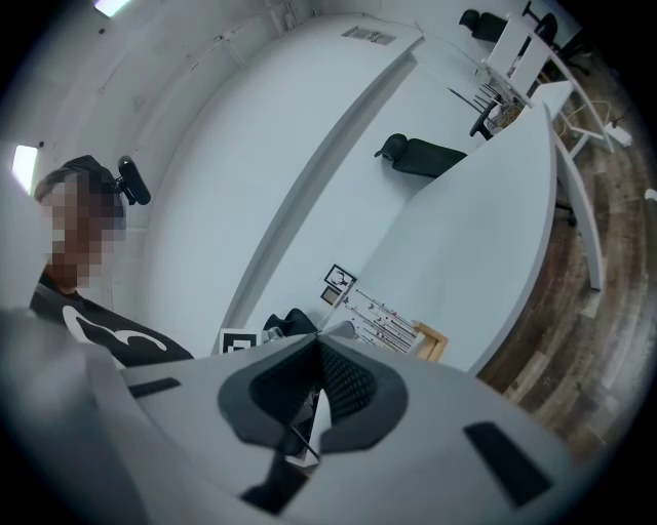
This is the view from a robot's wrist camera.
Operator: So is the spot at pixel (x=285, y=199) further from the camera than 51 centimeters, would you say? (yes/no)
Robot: yes
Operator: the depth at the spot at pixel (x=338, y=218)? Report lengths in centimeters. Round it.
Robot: 107 centimeters
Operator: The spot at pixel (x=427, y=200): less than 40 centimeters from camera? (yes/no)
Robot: no
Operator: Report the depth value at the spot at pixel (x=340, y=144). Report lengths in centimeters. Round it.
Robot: 99 centimeters
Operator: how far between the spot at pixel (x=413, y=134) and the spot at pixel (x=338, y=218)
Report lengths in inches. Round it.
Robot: 35 inches
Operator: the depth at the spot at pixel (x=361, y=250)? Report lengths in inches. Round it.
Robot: 42 inches
